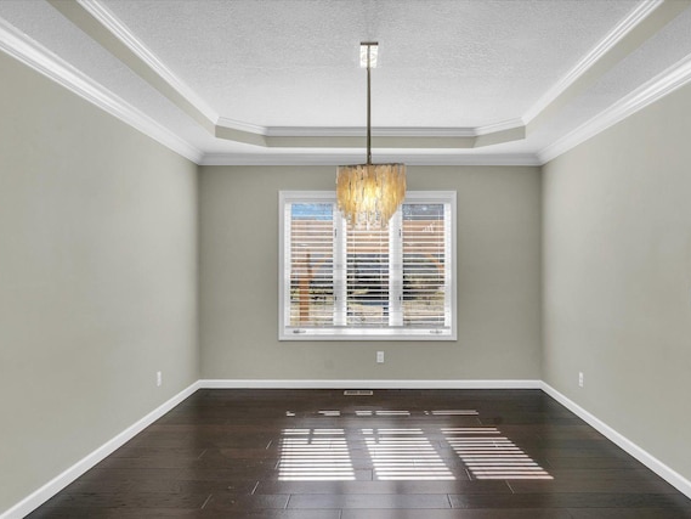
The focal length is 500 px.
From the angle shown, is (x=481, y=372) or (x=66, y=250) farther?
(x=481, y=372)

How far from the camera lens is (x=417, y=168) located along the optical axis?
581 cm

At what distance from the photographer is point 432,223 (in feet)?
19.2

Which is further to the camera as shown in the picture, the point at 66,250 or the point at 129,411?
the point at 129,411

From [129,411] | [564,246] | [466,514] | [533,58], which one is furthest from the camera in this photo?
[564,246]

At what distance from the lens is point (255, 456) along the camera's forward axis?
148 inches

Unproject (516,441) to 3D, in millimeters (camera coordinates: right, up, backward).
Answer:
(1371, -1458, -4018)

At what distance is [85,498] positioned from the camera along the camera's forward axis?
10.1ft

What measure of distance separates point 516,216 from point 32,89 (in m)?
4.74

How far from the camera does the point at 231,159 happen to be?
576 cm

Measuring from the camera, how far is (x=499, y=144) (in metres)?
5.12

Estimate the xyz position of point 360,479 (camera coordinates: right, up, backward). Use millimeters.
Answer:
(97, -1458, -3347)

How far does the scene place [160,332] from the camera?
473 centimetres

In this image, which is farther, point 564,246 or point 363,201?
point 564,246

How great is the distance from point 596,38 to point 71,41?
121 inches

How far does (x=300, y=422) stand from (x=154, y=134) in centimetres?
289

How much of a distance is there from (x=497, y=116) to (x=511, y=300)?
2120 millimetres

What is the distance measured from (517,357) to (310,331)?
240 centimetres

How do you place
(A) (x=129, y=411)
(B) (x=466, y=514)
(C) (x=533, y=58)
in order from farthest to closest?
(A) (x=129, y=411)
(C) (x=533, y=58)
(B) (x=466, y=514)

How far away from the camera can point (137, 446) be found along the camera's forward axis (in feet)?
13.0

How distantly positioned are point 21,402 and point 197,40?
237cm

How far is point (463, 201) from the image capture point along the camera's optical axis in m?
5.80

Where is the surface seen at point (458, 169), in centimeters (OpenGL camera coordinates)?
(130, 104, -581)
